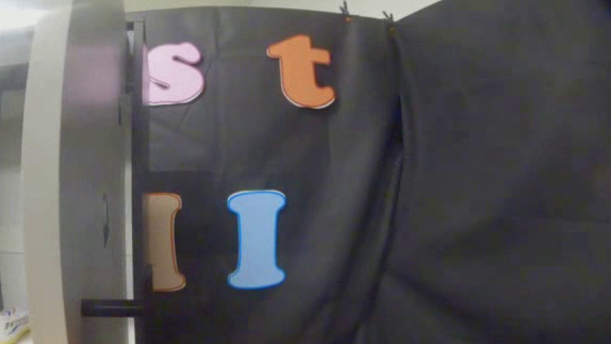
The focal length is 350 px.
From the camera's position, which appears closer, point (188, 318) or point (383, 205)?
point (188, 318)

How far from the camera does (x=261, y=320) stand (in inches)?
34.49

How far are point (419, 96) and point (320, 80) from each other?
308 millimetres

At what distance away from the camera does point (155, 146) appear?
81.3cm

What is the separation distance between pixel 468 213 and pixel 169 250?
774mm

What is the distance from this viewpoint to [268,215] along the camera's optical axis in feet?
2.940

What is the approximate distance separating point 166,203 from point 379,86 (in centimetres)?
73.3

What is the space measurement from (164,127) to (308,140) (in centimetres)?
38.2

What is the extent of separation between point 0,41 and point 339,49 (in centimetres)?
89.1

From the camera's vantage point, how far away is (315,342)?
930mm

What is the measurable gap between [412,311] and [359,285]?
18.8 centimetres

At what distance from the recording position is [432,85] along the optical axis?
0.969 metres

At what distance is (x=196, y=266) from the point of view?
0.820m

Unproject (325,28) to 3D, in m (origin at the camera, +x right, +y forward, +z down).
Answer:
(0.102, 1.026, -0.513)

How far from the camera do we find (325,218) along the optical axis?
3.116 ft

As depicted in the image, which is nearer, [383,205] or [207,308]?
[207,308]

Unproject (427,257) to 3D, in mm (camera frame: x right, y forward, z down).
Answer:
(355, 908, 244)

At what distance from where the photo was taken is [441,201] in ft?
2.987

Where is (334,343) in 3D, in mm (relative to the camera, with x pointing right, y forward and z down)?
(131, 956, 579)

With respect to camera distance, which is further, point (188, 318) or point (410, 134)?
point (410, 134)

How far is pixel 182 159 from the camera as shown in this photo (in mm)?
832
